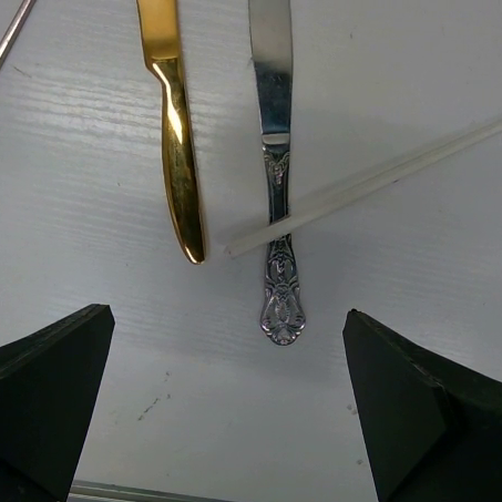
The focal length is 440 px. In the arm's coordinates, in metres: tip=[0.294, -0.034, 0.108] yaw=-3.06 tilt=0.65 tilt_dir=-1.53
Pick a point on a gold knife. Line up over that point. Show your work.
Gold knife: at (174, 133)
Spot straight below the gripper: (227, 258)
Offset right in the image ≈ -0.027 m
Offset up in the image ≈ 0.066 m
Image right, in the arm's axes = (cos(yaw), sin(yaw)) = (cos(-3.06), sin(-3.06)) = (-0.997, -0.082)
Image up, in the arm's axes = (-sin(yaw), cos(yaw)) = (0.082, -0.997)
Move = offset right × image right + offset up × image up = -0.027 × (-0.997, -0.082) + 0.066 × (0.082, -0.997) = (0.032, -0.064) m
Target = tip + move = (0.294, -0.034) + (0.032, -0.064) = (0.326, -0.098) m
Distance to move = √(0.032² + (-0.064)²) = 0.072 m
Lined up already (within 0.02 m)? 0.072 ≥ 0.02, so no
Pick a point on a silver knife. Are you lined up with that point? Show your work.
Silver knife: at (274, 166)
Spot straight below the gripper: (227, 258)
Offset right in the image ≈ 0.025 m
Offset up in the image ≈ 0.050 m
Image right, in the arm's axes = (cos(yaw), sin(yaw)) = (cos(-3.06), sin(-3.06)) = (-0.997, -0.082)
Image up, in the arm's axes = (-sin(yaw), cos(yaw)) = (0.082, -0.997)
Move = offset right × image right + offset up × image up = 0.025 × (-0.997, -0.082) + 0.050 × (0.082, -0.997) = (-0.021, -0.052) m
Target = tip + move = (0.294, -0.034) + (-0.021, -0.052) = (0.273, -0.086) m
Distance to move = √((-0.021)² + (-0.052)²) = 0.056 m
Lined up (within 0.02 m)? 0.056 ≥ 0.02, so no
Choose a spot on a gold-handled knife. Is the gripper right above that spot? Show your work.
Gold-handled knife: at (178, 166)
Spot straight below the gripper: (227, 258)
Offset right in the image ≈ -0.025 m
Offset up in the image ≈ 0.050 m
Image right, in the arm's axes = (cos(yaw), sin(yaw)) = (cos(-3.06), sin(-3.06)) = (-0.997, -0.082)
Image up, in the arm's axes = (-sin(yaw), cos(yaw)) = (0.082, -0.997)
Move = offset right × image right + offset up × image up = -0.025 × (-0.997, -0.082) + 0.050 × (0.082, -0.997) = (0.029, -0.048) m
Target = tip + move = (0.294, -0.034) + (0.029, -0.048) = (0.323, -0.082) m
Distance to move = √(0.029² + (-0.048)²) = 0.056 m
Lined up (within 0.02 m)? 0.056 ≥ 0.02, so no
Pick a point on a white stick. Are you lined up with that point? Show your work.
White stick: at (409, 161)
Spot straight below the gripper: (227, 258)
Offset right in the image ≈ 0.098 m
Offset up in the image ≈ 0.054 m
Image right, in the arm's axes = (cos(yaw), sin(yaw)) = (cos(-3.06), sin(-3.06)) = (-0.997, -0.082)
Image up, in the arm's axes = (-sin(yaw), cos(yaw)) = (0.082, -0.997)
Move = offset right × image right + offset up × image up = 0.098 × (-0.997, -0.082) + 0.054 × (0.082, -0.997) = (-0.093, -0.062) m
Target = tip + move = (0.294, -0.034) + (-0.093, -0.062) = (0.201, -0.096) m
Distance to move = √((-0.093)² + (-0.062)²) = 0.112 m
Lined up (within 0.02 m)? 0.112 ≥ 0.02, so no
